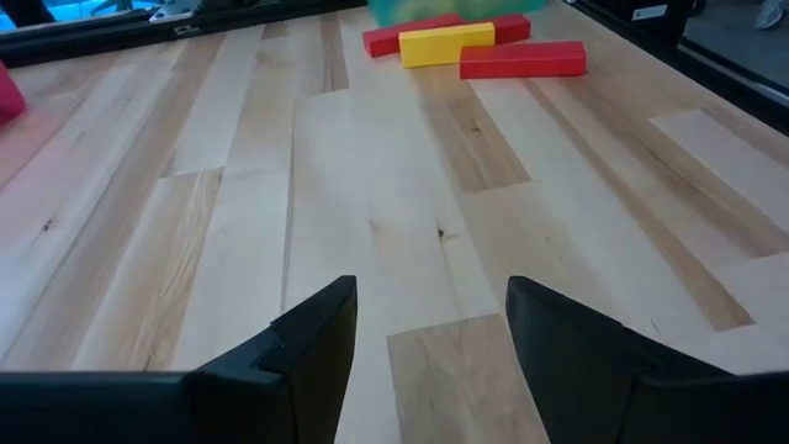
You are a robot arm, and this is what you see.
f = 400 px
(1) If you stood behind the lens, would the yellow block at (x=432, y=47) be on your right compared to the red block at (x=555, y=59)?
Solution: No.
(2) Which side of the red block at (x=555, y=59), left or right in the camera view, faces away from the yellow block at (x=432, y=47)?
Solution: Right.
